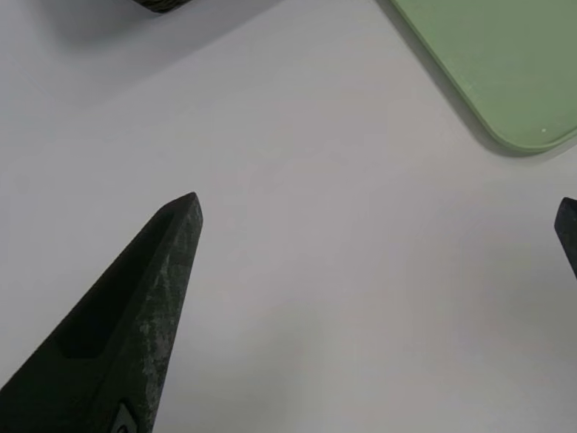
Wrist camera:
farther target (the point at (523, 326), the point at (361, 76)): the point at (361, 76)
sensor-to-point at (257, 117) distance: 0.370 m
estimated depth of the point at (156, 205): 0.370 m
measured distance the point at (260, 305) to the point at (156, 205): 0.113 m
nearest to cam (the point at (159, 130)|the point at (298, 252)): the point at (298, 252)
